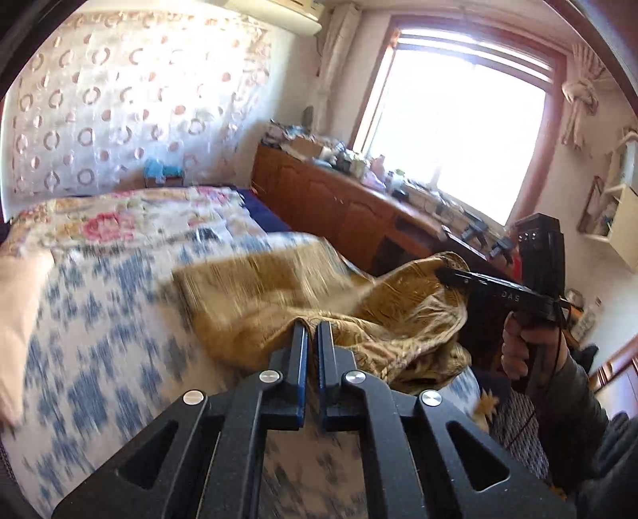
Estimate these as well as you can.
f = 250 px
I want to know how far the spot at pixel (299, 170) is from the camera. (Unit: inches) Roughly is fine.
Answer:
70
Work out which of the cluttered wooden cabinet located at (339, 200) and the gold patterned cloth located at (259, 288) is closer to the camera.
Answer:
gold patterned cloth
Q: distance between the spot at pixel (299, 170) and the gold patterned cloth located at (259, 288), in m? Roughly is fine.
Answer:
1.63
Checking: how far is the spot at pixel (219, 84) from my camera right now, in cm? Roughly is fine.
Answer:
146
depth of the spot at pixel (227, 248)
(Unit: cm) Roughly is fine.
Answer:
41
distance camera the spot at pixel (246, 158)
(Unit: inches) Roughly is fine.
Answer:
81
